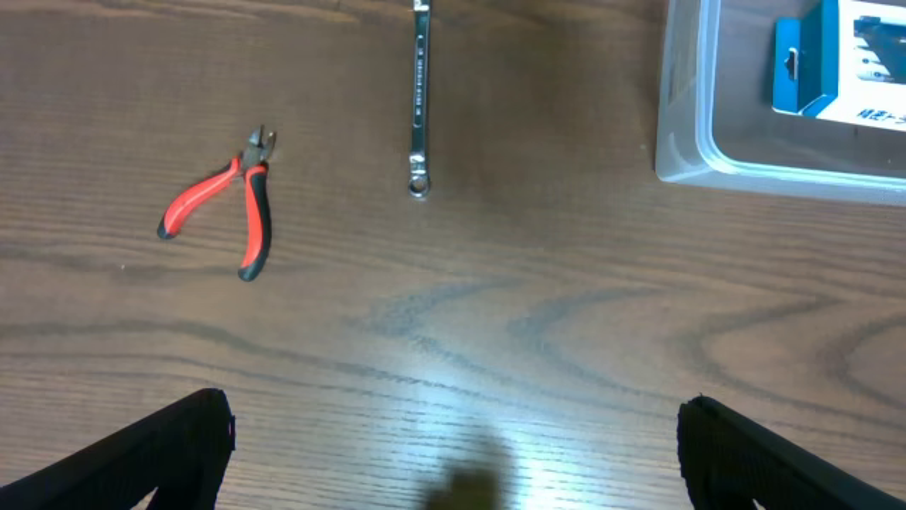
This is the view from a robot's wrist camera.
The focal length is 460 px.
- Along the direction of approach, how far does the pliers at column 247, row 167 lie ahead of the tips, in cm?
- 25.7 cm or so.
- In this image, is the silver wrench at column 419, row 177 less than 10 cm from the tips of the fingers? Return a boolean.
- false
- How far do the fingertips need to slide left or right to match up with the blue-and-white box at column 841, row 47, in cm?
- Best guess: 23.0 cm to the right.
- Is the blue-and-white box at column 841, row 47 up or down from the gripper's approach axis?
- It's up in the gripper's frame.
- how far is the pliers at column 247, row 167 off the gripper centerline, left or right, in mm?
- 153 mm to the left.
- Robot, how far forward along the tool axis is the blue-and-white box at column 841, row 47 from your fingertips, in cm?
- Around 22.9 cm forward.
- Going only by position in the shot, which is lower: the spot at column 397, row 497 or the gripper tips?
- In the shot, the spot at column 397, row 497 appears lower than the gripper tips.
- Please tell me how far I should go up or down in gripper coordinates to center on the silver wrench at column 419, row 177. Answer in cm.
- Move 2.2 cm down.
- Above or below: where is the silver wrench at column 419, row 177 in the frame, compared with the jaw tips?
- The silver wrench at column 419, row 177 appears above the jaw tips in the frame.
